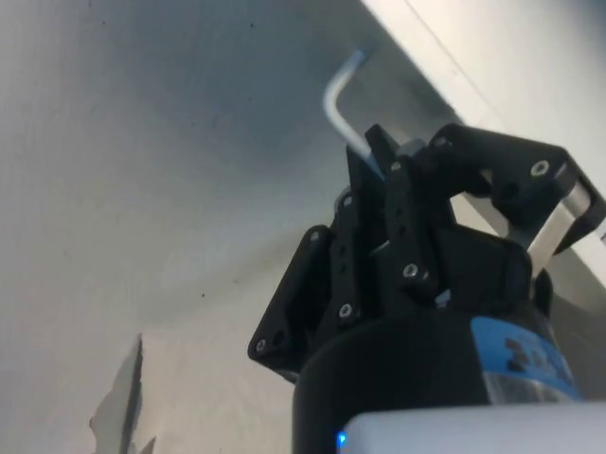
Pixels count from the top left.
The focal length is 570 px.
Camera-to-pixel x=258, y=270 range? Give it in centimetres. 55.9
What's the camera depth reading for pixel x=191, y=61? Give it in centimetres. 48.3
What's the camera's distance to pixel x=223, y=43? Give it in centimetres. 48.6
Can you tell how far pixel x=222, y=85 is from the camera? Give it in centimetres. 49.6
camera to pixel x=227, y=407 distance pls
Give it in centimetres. 59.9
